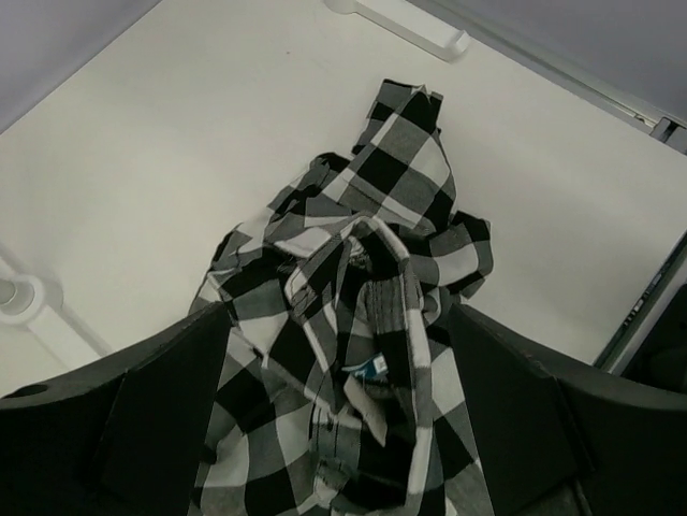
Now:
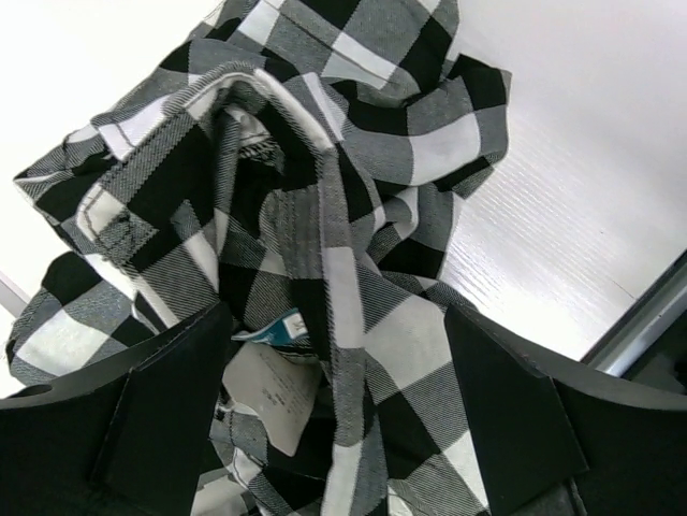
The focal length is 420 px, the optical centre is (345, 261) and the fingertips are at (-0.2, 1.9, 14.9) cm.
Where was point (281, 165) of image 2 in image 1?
[370, 267]
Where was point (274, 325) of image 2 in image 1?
[367, 363]
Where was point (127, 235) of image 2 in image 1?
[305, 297]
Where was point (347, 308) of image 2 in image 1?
[421, 342]
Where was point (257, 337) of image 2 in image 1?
[357, 369]
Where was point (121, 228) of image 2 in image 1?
[303, 293]
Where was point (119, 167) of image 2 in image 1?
[307, 260]
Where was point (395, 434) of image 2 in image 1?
[443, 445]
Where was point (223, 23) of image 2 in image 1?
[306, 187]
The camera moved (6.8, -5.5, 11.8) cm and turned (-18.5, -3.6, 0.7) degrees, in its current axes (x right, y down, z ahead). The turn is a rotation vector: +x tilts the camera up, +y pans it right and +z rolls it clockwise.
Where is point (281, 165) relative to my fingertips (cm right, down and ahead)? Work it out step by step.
Same point in image 1: (370, 267)
Lens distortion: small
Without the rotation = (370, 267) rotated by (18.5, 3.6, -0.7) degrees = (398, 126)
Parallax in x = 398 − 281 = 117 px
Pixels from centre = 398 − 345 = 53 px
Depth = (focal length × move right − pixels from centre × move ahead) / parallax = (420 × 6.8 − 53 × 11.8) / 117 = (2856 − 625.4) / 117 = 2230.6 / 117 = 19.1 cm
Right of the camera = (x − centre x) × depth / focal length = (281 − 345) × 19.1 / 420 = -2.9 cm
Down from the camera = (y − centre y) × depth / focal length = (165 − 261) × 19.1 / 420 = -4.4 cm
From the fingertips = (right, down, depth) − fingertips = (-2.9, -4.4, 19.1) − (-0.2, 1.9, 14.9) = (-2.7, -6.3, 4.2) cm
Would the fingertips close on that exact spot? no
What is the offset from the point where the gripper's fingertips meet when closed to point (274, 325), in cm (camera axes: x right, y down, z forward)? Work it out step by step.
Same point in image 1: (367, 363)
Lens distortion: small
Without the rotation = (367, 363) rotated by (18.5, 3.6, -0.7) degrees = (393, 225)
Parallax in x = 393 − 274 = 119 px
Pixels from centre = 393 − 345 = 48 px
Depth = (focal length × move right − pixels from centre × move ahead) / parallax = (420 × 6.8 − 48 × 11.8) / 119 = (2856 − 566.4) / 119 = 2289.6 / 119 = 19.2 cm
Right of the camera = (x − centre x) × depth / focal length = (274 − 345) × 19.2 / 420 = -3.2 cm
Down from the camera = (y − centre y) × depth / focal length = (325 − 261) × 19.2 / 420 = 2.9 cm
From the fingertips = (right, down, depth) − fingertips = (-3.2, 2.9, 19.2) − (-0.2, 1.9, 14.9) = (-3.0, 1.0, 4.3) cm
Would the fingertips close on that exact spot? no
